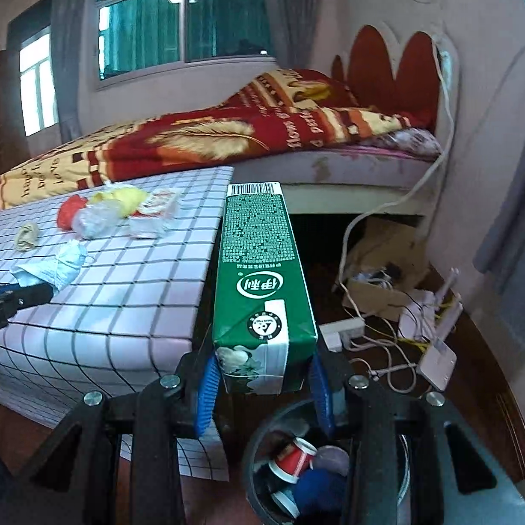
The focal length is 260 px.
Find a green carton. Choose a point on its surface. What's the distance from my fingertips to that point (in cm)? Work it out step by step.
Where the fingertips would meet: at (264, 336), depth ~ 12.9 cm
Green carton: at (259, 277), depth ~ 11.0 cm
Ahead = object depth - fingertip depth = 11.0 - 12.9 = -1.9 cm
Right of the fingertips ~ -0.2 cm
Down from the fingertips ~ -3.1 cm
Distance = sqrt(ahead**2 + right**2 + down**2) = sqrt((-1.9)**2 + (-0.2)**2 + (-3.1)**2) = 3.6 cm
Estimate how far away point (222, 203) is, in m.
0.445
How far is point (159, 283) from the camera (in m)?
0.272
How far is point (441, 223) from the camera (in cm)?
80.0
